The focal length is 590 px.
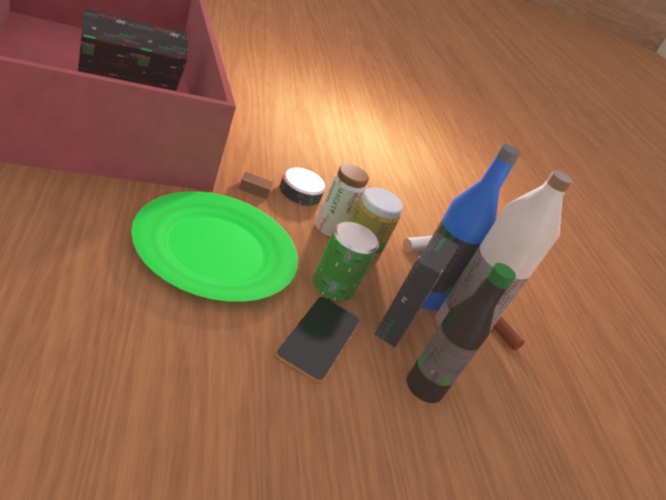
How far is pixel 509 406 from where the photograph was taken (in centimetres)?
88.9

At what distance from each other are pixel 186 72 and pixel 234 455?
963mm

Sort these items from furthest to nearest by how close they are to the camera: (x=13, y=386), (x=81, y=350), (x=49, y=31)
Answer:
1. (x=49, y=31)
2. (x=81, y=350)
3. (x=13, y=386)

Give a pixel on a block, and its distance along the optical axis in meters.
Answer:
[255, 185], 1.076 meters

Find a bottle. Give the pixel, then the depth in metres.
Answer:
[514,243], 0.846 metres

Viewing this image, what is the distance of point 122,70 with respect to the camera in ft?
3.72

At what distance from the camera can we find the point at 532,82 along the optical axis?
2.47 metres

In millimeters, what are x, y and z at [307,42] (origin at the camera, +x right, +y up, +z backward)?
(-80, 653, -1854)

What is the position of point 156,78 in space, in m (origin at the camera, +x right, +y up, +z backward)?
(-0.350, 0.338, -1.163)

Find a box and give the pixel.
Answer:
(131, 50)

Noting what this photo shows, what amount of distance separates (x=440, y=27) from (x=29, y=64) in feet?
7.12

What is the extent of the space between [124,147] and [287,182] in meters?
0.30

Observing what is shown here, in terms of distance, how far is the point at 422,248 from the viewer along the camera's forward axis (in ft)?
3.68

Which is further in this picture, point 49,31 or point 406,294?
point 49,31

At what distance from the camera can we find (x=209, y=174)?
102.5cm

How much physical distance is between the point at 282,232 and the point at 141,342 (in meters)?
0.34

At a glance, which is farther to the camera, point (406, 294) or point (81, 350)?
point (406, 294)

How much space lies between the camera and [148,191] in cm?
98.6

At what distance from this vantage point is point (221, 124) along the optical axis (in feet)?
3.17

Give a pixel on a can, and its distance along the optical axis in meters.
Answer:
(345,261), 0.884 meters

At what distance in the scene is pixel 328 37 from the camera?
1967mm
